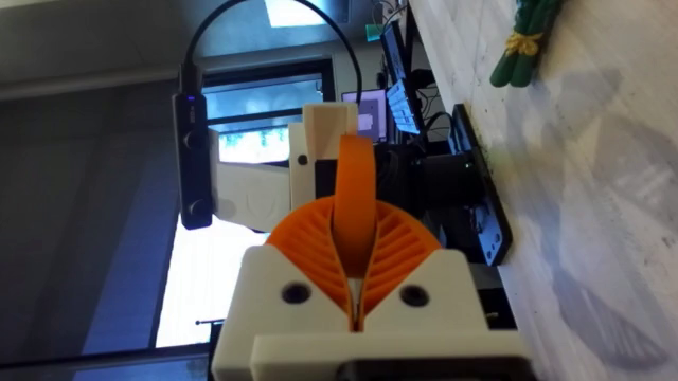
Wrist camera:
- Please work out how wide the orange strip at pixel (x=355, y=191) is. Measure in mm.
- Around 16 mm.
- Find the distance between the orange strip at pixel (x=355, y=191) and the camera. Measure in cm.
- Around 14.9 cm.
